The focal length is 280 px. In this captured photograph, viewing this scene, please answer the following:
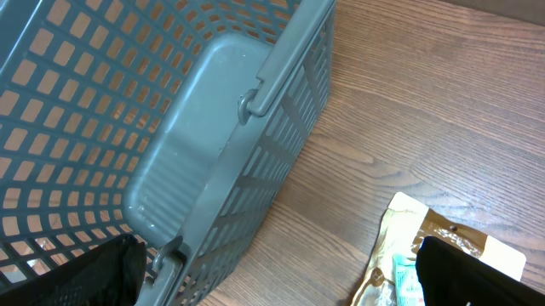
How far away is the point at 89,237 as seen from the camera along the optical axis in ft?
1.216

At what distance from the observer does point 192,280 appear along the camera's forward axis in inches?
8.34

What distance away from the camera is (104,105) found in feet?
1.201

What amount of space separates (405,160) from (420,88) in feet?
0.343

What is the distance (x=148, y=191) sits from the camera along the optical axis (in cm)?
46.3

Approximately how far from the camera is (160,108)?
0.448 metres

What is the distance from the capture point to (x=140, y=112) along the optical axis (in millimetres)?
418

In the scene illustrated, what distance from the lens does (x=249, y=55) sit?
17.78 inches

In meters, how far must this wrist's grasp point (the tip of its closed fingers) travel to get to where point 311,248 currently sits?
0.321

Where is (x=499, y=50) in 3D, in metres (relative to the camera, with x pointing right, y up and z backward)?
(0.305, 0.139, -0.368)

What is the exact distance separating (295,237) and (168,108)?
0.958 feet

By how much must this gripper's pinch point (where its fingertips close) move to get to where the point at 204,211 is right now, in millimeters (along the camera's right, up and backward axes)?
(-37, 2, -58)

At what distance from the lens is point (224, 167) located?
15.3 centimetres

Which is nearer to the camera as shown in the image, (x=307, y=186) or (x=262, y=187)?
(x=262, y=187)

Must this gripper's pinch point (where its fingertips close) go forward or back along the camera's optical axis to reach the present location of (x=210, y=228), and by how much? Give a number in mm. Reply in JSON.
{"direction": "forward", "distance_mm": 57}

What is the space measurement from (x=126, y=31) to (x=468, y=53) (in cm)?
45.6

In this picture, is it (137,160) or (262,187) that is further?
(137,160)

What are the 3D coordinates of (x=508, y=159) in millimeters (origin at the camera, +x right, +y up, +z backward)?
(298, -7, -345)

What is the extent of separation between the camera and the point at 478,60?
14.70 inches

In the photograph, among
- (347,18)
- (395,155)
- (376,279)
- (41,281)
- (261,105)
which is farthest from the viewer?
(347,18)

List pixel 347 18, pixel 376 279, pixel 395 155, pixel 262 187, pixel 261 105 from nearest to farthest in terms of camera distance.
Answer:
pixel 261 105 → pixel 262 187 → pixel 376 279 → pixel 395 155 → pixel 347 18

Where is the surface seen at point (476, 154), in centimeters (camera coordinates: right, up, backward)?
(26.4, -0.1, -35.6)

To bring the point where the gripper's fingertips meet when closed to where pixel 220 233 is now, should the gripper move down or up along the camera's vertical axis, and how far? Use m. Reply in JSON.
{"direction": "down", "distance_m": 0.031}

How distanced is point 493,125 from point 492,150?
0.108 feet

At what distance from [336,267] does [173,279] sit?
0.288m

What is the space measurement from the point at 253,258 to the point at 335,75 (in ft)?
1.005
